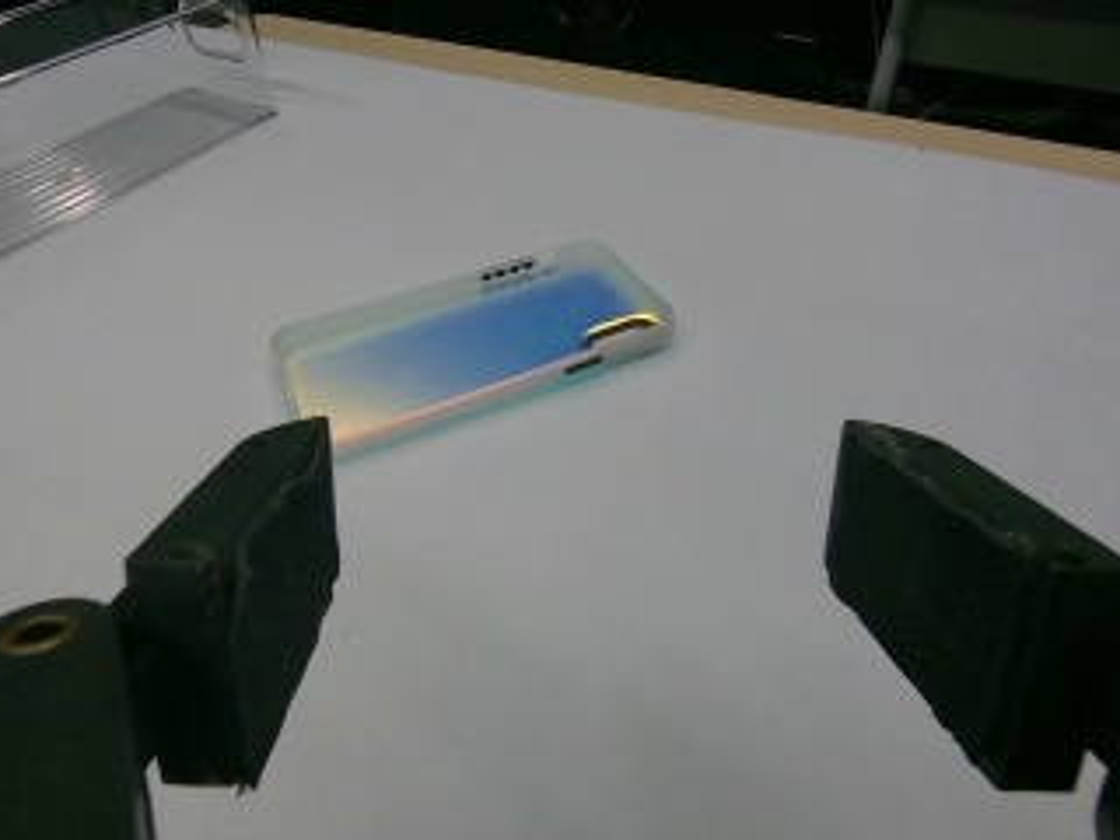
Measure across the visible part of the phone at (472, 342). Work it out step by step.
Real size ≈ 14.7 cm
Edges: (292, 397), (650, 289)
Apparent size = √((650 − 292)² + (397 − 289)²) = 374 px
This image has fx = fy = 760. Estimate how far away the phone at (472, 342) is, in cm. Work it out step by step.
Distance = focal length × real size / apparent size = 760 × 14.7 / 374 = 29.9 cm
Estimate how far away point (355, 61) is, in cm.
53.8
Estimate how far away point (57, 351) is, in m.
0.314
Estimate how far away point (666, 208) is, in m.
0.365
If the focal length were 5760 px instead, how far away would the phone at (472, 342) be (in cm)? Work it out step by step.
Distance = focal length × real size / apparent size = 5760 × 14.7 / 374 = 226.4 cm
